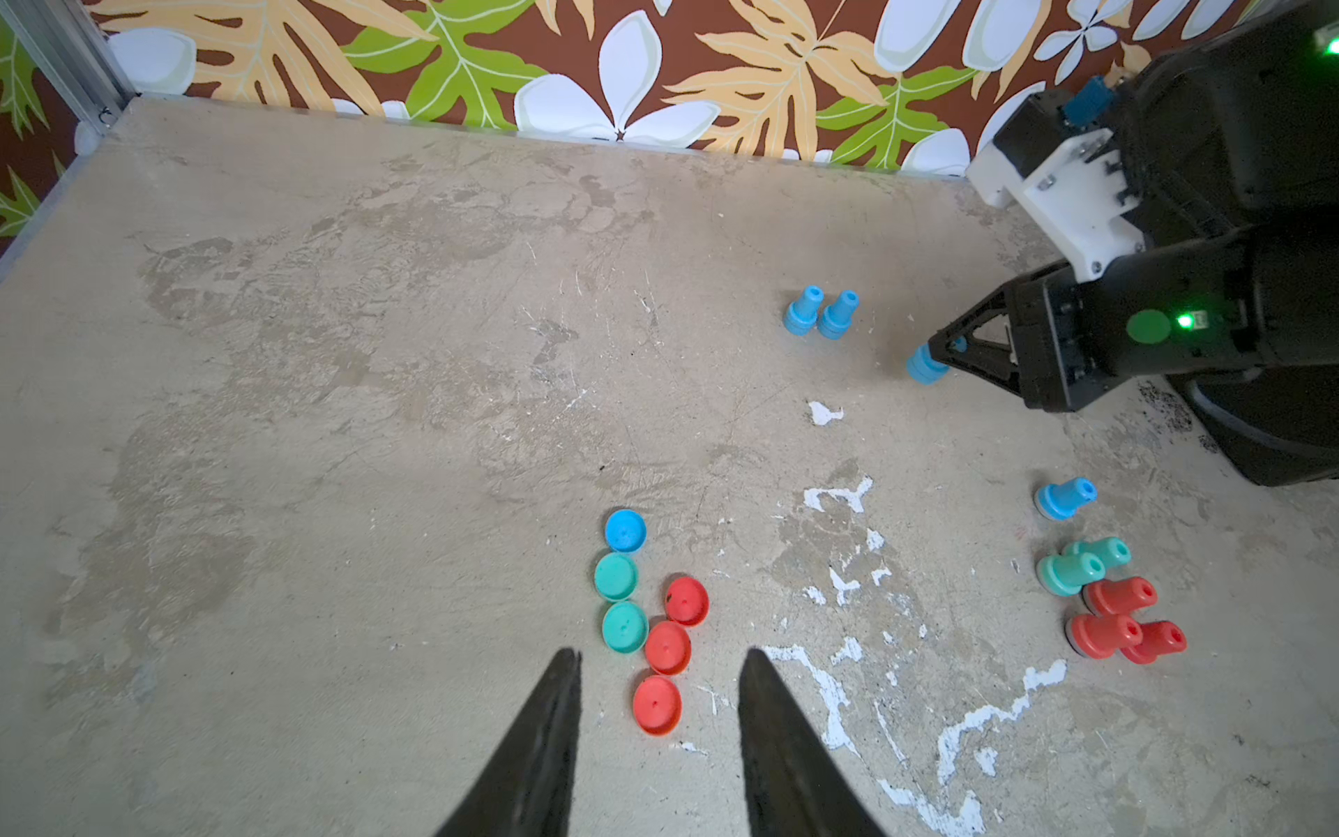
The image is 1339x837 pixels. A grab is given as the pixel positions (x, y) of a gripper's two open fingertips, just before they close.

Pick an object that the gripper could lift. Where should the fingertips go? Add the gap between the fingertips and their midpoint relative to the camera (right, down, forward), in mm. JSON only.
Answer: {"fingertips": [[1034, 476], [1075, 531]], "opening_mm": 45, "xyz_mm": [308, 68, 369]}

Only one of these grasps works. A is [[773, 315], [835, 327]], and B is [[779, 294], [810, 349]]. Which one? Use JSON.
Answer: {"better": "B", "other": "blocked"}

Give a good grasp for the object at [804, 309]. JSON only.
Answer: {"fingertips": [[789, 292], [801, 349]]}

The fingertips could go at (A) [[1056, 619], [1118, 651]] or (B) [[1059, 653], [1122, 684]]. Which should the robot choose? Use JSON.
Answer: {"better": "A", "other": "slips"}

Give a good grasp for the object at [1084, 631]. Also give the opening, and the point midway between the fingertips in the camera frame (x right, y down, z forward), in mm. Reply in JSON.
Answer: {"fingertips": [[1080, 597], [1099, 681]], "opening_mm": 51, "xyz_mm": [289, 144, 318]}

